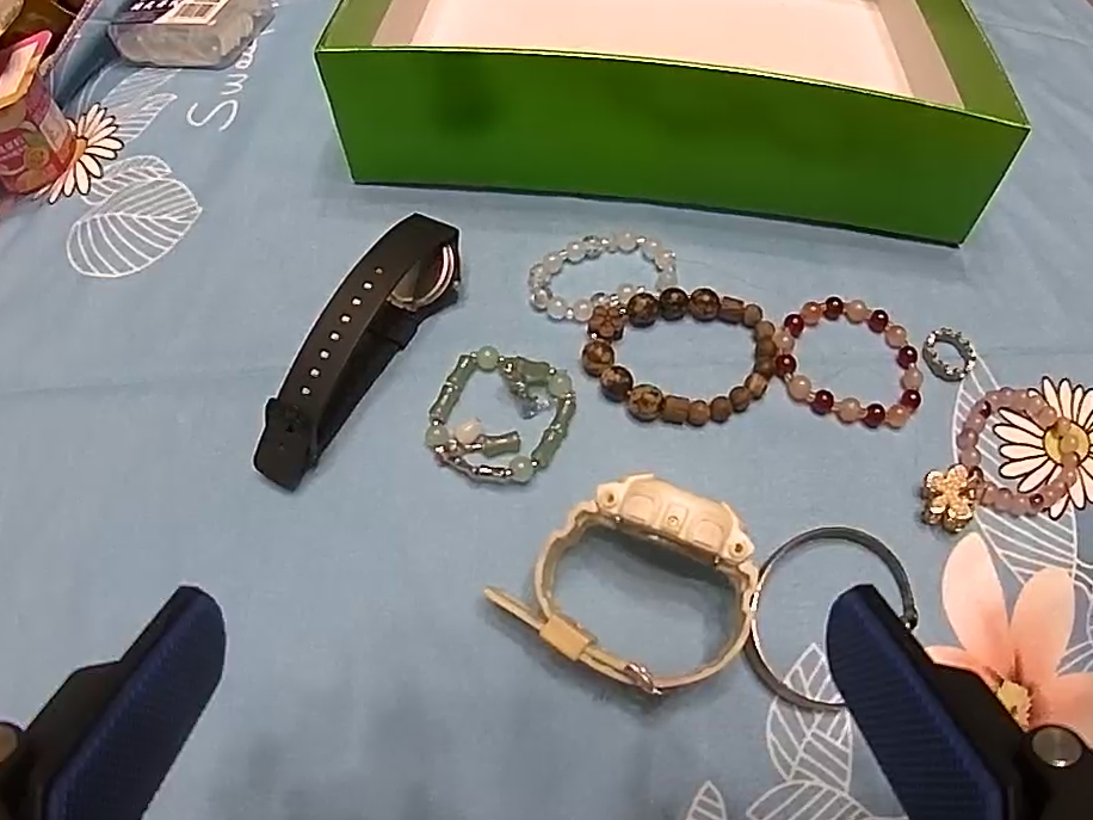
Work out how long the black watch seen at (x=406, y=278) is. Give it in inches.
~4.3 inches
In terms of distance to the camera, which is greater: the black watch seen at (x=406, y=278) or the blue floral cloth?
the black watch
